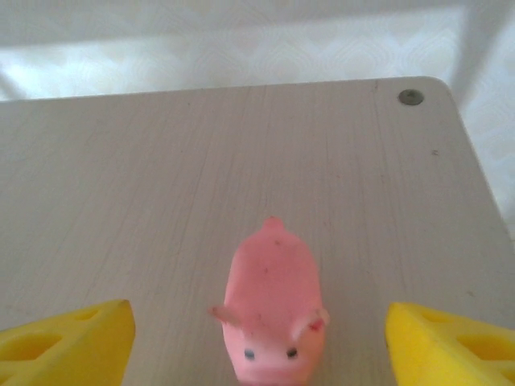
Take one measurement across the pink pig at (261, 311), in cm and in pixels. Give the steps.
True size ≈ 3.0 cm
Opposite edges: (223, 327), (320, 287)
Size in pixels = √((320 - 223)² + (327 - 287)²) = 105 px
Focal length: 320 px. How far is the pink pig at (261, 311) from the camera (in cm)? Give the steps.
Distance from the camera = focal length · true size / size in pixels = 320 · 3.0 / 105 = 9.1 cm
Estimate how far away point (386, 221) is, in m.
0.125
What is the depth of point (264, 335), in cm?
8.2
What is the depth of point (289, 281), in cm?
8.9
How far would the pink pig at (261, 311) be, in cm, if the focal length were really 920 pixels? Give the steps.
Distance from the camera = focal length · true size / size in pixels = 920 · 3.0 / 105 = 26.3 cm
